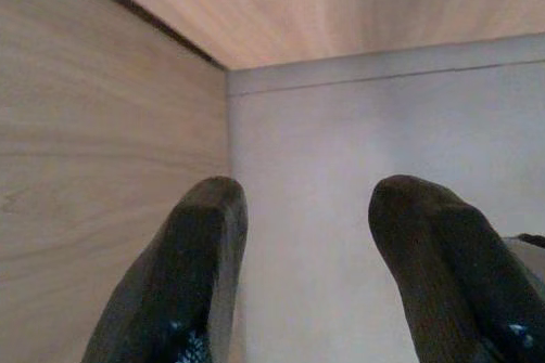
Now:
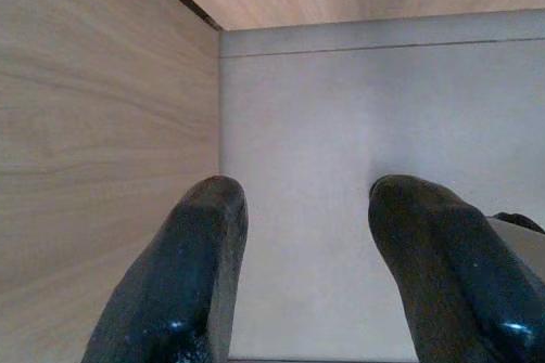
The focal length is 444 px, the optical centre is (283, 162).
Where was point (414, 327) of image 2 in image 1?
on the gripper
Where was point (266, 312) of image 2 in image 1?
[287, 348]
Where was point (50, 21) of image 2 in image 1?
[67, 93]
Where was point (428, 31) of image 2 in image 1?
[431, 59]
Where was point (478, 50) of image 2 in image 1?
[482, 74]
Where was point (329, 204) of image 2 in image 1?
[343, 235]
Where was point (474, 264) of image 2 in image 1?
on the gripper
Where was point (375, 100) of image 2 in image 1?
[383, 129]
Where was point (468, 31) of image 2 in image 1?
[471, 57]
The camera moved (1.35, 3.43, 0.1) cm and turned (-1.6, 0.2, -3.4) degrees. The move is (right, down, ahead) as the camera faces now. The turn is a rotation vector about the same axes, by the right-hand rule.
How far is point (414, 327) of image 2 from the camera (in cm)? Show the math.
In image 1: it moves with the camera, so can't triangulate
Estimated depth ≈ 8.2 cm
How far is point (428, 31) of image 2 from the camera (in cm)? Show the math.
In image 1: (431, 59)
Lens distortion: small
Without the rotation = (431, 59) rotated by (1.6, -0.2, 3.4) degrees = (437, 55)
Shift in y = 55 − 31 = 24 px
Pixels from centre = 55 − 162 = -107 px
Depth = (focal length × move down − pixels from centre × move ahead) ÷ shift = (444 × 3.43 − (-107) × 0.1) ÷ 24 = (1522.92 − (-10.7)) ÷ 24 = 1533.62 ÷ 24 = 63.9 cm
